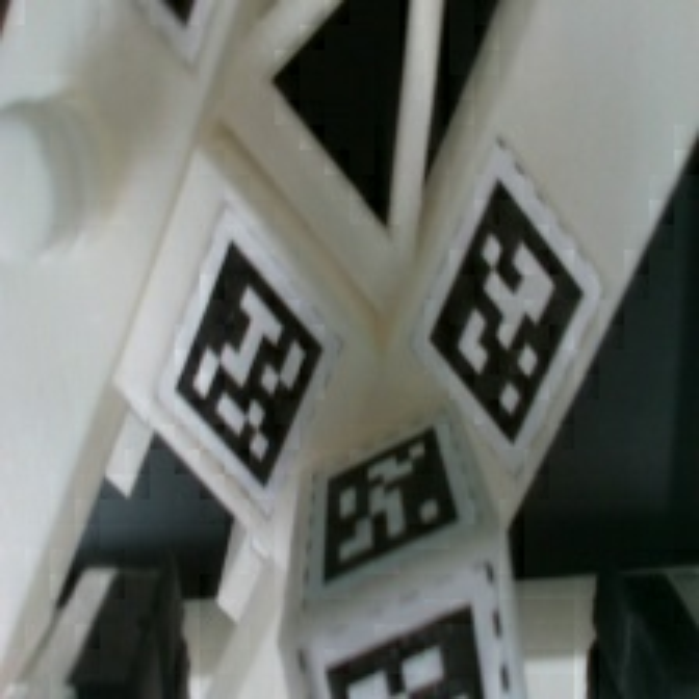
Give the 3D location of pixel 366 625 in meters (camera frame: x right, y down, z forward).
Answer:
(0.002, 0.020, 0.063)

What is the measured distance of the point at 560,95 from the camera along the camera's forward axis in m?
0.08

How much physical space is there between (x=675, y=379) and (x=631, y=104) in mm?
139

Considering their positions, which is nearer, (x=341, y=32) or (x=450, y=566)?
(x=450, y=566)

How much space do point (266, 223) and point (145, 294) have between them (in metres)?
0.02

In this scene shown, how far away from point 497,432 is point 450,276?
0.02 m

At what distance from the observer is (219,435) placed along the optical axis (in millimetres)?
91

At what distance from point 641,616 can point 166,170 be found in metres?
0.08

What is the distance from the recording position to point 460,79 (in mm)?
169

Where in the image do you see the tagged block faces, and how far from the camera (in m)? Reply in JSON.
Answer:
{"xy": [388, 500], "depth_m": 0.075}

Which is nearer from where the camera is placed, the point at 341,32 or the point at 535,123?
the point at 535,123

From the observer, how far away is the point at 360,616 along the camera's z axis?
63mm

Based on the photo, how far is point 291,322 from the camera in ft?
0.29

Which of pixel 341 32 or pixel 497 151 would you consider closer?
pixel 497 151

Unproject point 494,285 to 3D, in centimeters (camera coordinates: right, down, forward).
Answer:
(2.5, -0.6, 8.7)

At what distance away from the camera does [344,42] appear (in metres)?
0.17

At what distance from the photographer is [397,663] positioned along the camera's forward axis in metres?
0.06

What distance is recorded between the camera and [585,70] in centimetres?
8.1
